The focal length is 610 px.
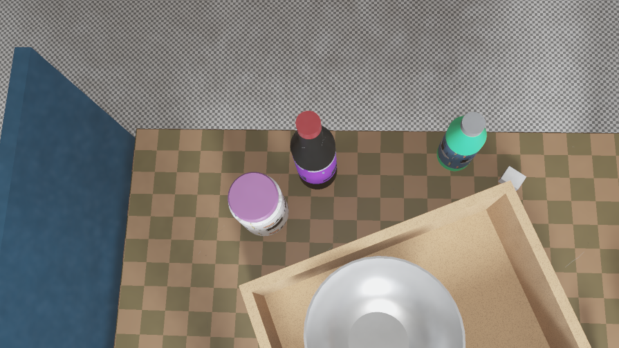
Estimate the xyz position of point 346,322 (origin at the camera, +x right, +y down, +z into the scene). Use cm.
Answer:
(4.8, 19.5, 79.7)

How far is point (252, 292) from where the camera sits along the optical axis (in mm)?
782

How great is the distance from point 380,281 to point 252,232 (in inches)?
8.52

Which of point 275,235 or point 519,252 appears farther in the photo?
point 275,235

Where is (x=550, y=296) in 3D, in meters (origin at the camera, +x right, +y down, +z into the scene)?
(0.306, 0.155, 0.768)

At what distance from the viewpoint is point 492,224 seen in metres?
0.896

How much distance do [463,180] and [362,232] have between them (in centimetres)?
17.3

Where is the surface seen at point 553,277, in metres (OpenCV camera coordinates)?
(0.306, 0.130, 0.759)

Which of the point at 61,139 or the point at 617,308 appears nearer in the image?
the point at 61,139

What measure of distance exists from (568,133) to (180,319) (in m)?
0.649

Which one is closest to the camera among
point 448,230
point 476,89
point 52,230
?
point 52,230

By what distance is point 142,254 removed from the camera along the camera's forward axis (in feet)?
3.021

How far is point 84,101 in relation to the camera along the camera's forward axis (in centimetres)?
85.3

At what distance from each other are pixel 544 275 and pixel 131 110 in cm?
139.1

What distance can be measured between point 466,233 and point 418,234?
0.244ft

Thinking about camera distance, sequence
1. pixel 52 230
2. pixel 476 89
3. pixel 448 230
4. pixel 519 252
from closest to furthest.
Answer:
pixel 52 230 → pixel 519 252 → pixel 448 230 → pixel 476 89

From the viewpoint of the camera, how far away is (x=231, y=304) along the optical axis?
895mm

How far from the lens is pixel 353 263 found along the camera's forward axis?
2.526ft

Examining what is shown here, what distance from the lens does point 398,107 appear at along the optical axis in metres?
1.777

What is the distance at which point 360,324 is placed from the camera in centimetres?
79.8

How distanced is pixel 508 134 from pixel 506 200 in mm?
171

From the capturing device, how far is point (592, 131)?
5.656 ft

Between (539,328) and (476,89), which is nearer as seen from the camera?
(539,328)
